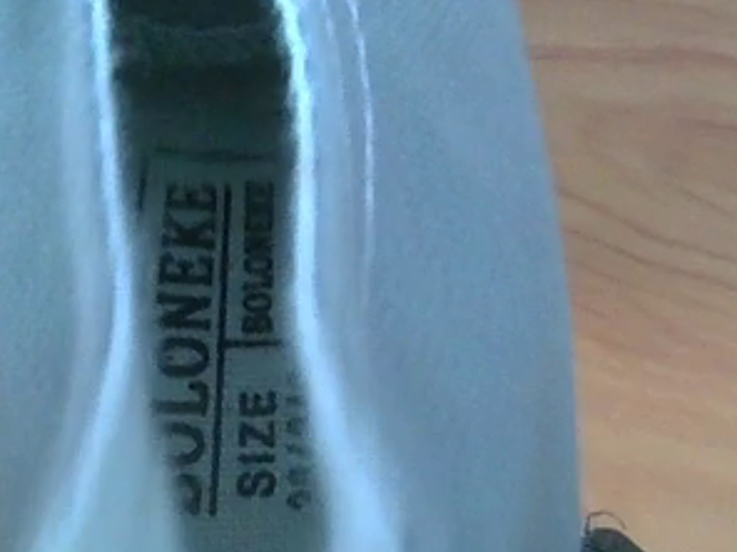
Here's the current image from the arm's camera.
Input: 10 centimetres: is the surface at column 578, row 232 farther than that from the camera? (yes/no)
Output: Yes
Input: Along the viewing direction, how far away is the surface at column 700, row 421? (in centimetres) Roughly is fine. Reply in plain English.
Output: The surface at column 700, row 421 has a depth from the camera of 19 centimetres.
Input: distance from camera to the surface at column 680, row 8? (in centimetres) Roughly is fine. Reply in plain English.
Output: In camera coordinates, the surface at column 680, row 8 has a depth of 20 centimetres.
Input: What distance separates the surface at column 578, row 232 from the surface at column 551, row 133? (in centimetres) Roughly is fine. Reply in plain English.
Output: The Euclidean distance from the surface at column 578, row 232 to the surface at column 551, row 133 measures 2 centimetres.
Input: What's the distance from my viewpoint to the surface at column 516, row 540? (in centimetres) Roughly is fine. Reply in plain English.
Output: The surface at column 516, row 540 is at a depth of 8 centimetres.
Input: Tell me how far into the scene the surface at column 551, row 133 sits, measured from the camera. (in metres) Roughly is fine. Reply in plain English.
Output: Looking through the camera, the surface at column 551, row 133 is about 0.19 metres away.
